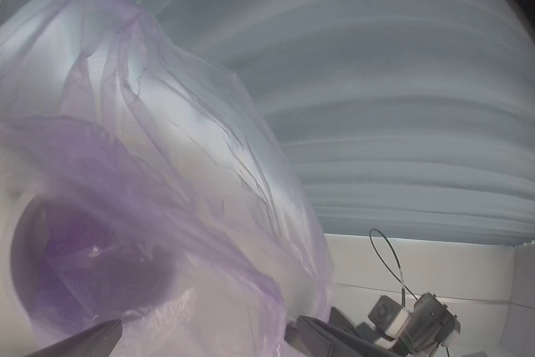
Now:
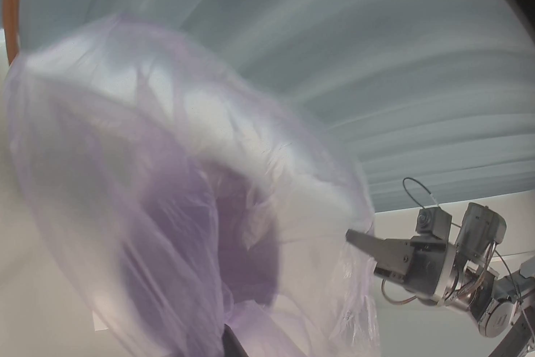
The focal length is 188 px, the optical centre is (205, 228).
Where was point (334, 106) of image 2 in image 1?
[294, 125]
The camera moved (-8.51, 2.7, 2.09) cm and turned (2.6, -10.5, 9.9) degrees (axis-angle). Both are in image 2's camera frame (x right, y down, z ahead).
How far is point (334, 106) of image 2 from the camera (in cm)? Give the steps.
In image 1: (294, 125)
Lens distortion: too large to triangulate
Estimated depth ≈ 42.8 cm
